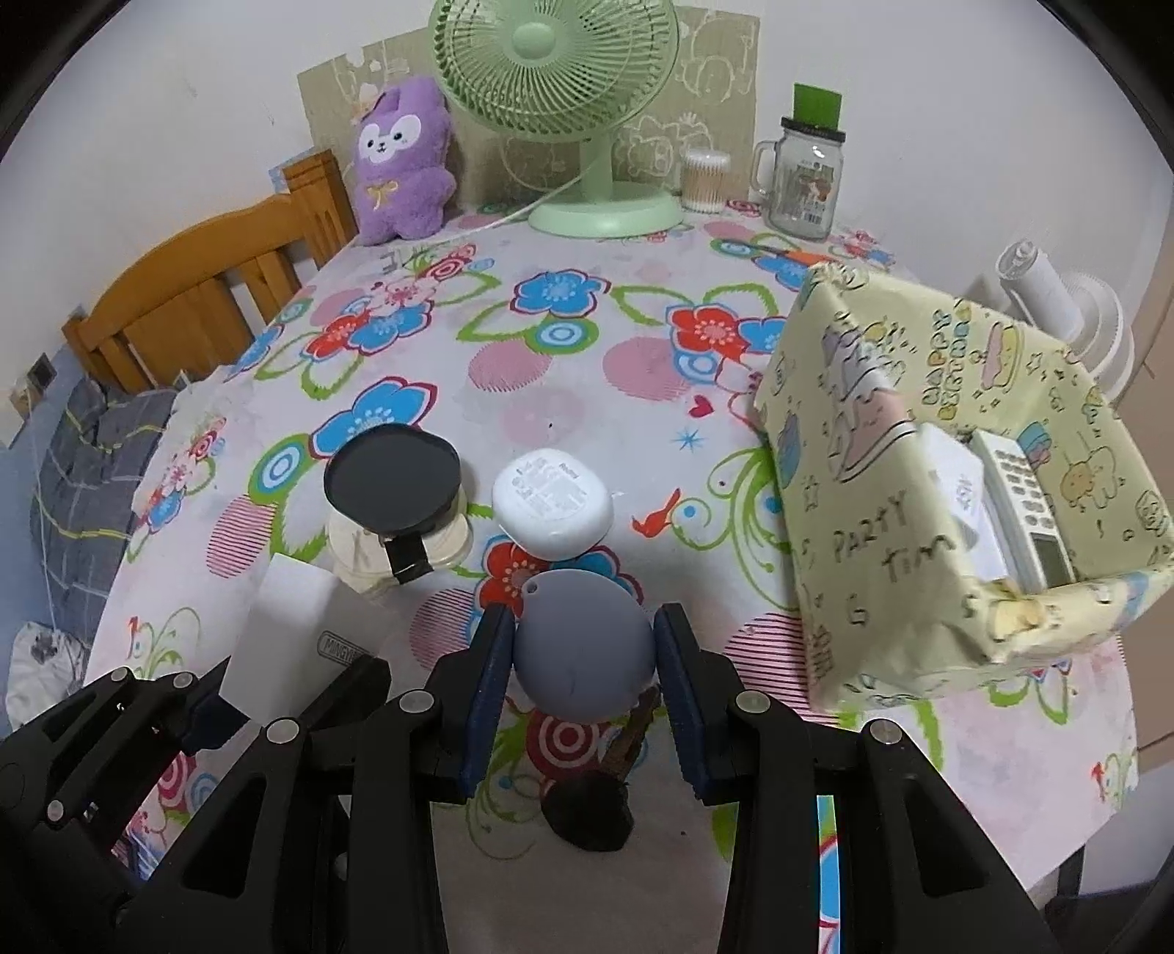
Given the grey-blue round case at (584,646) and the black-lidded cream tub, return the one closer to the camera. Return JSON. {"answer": "grey-blue round case"}
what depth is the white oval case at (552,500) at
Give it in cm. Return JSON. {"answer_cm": 18}
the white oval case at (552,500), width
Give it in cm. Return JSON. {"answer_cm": 5}
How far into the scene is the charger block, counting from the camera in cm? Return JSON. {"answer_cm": 9}
